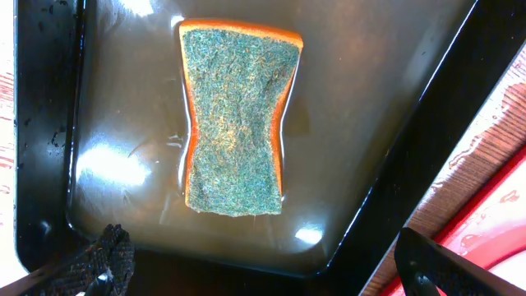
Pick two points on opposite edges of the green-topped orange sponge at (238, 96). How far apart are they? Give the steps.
Actual size ≈ 9.3 cm
Edges: (234, 216), (241, 23)
Size in the image = √((241 − 234)² + (216 − 23)²) = 193 px
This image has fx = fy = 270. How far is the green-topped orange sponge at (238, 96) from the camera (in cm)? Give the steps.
Distance from the camera = focal length × actual size / size in the image = 270 × 9.3 / 193 = 13.0 cm
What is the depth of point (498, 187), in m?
0.19
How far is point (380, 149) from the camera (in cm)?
16.3
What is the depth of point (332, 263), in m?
0.19
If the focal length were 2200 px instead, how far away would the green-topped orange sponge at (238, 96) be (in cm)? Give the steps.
Distance from the camera = focal length × actual size / size in the image = 2200 × 9.3 / 193 = 106.0 cm
